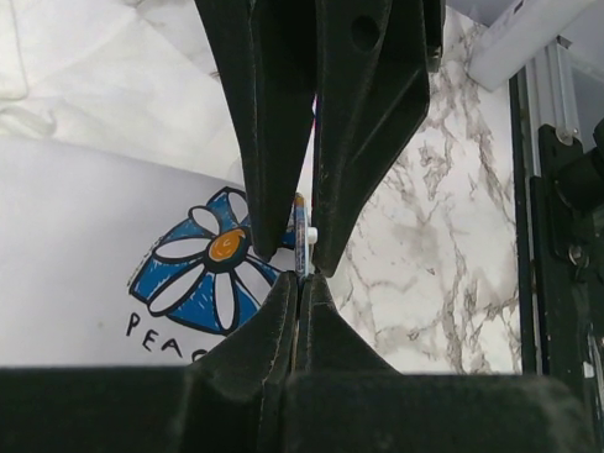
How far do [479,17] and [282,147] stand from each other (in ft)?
2.286

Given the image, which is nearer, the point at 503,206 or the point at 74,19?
the point at 74,19

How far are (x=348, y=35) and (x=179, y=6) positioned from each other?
40.4cm

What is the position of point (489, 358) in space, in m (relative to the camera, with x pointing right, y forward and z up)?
(0.176, 0.445, -0.124)

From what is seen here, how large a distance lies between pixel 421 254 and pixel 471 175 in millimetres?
135

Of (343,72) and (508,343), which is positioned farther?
(508,343)

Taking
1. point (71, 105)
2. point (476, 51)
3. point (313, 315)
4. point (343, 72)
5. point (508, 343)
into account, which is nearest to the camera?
point (313, 315)

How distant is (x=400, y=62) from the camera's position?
16.4cm

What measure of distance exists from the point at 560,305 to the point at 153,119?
44.9 cm

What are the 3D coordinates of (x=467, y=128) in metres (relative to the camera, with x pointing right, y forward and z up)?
(0.198, 0.569, 0.117)

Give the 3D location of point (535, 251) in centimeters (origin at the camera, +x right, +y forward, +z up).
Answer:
(26.3, 53.0, -2.8)

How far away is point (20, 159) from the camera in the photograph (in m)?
0.357

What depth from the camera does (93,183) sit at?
0.370 m

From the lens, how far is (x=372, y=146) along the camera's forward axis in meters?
0.174

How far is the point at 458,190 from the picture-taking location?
0.520m

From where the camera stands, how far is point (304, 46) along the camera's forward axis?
17.1 centimetres

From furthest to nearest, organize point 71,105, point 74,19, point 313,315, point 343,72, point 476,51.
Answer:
point 476,51 > point 74,19 > point 71,105 > point 343,72 > point 313,315

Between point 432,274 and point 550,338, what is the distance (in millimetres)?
149

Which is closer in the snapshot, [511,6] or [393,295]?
[393,295]

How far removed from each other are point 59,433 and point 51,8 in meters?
0.474

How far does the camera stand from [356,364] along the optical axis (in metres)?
0.080

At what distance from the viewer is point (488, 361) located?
0.443 metres

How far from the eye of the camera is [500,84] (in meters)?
0.614
